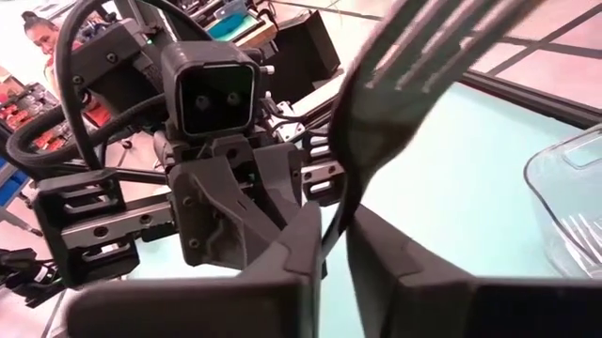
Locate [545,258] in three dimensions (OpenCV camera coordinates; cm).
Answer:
(23.5, 8.6, 28.8)

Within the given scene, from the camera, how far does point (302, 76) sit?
2660mm

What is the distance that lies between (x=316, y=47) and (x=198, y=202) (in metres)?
2.849

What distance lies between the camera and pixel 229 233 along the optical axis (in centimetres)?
15.4

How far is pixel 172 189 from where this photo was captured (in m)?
0.153

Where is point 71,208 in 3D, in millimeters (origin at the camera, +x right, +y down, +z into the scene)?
(-115, 20, 153)

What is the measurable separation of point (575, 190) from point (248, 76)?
343 mm

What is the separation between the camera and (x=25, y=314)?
7.318 ft

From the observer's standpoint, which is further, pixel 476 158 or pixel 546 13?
pixel 546 13

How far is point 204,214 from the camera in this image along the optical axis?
0.159 metres

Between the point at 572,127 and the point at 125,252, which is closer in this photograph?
the point at 125,252

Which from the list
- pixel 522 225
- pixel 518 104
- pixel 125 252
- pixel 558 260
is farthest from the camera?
pixel 518 104

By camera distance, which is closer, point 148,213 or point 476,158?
point 148,213

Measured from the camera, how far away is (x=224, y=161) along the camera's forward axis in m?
0.161

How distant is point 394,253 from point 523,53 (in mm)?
2431

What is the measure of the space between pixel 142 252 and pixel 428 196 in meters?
0.558

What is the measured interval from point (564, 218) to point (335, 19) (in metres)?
4.238

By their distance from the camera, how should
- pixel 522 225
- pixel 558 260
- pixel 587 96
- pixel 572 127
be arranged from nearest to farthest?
pixel 558 260 < pixel 522 225 < pixel 572 127 < pixel 587 96

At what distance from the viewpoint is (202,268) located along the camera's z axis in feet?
1.660

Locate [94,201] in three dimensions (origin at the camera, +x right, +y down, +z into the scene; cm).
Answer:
(-10.8, 1.7, 15.9)

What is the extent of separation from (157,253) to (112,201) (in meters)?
0.493

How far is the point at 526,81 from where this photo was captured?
171.3 centimetres

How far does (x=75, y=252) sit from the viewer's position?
15.5cm
